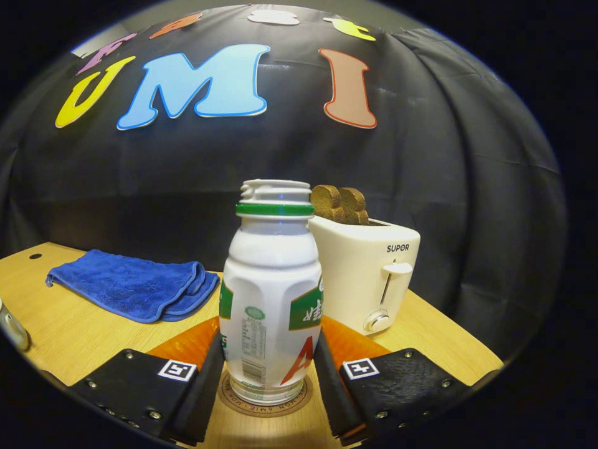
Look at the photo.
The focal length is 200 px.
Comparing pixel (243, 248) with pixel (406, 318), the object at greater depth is pixel (406, 318).
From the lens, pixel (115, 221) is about 31.2 cm away.
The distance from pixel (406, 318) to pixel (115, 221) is 62.4 cm.
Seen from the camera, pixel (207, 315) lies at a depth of 23.7 cm.
